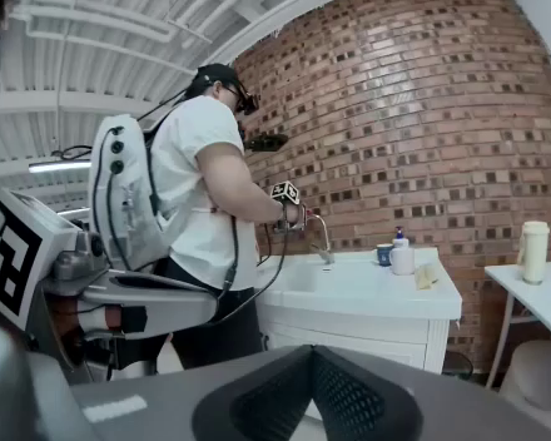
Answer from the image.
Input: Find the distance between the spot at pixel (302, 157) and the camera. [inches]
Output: 55.7 in
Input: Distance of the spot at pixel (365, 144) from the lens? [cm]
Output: 110.4 cm
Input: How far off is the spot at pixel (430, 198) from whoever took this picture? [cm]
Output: 87.0 cm
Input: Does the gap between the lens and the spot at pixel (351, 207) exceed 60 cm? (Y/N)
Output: Y
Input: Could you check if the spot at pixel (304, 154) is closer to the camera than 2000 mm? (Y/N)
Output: Y
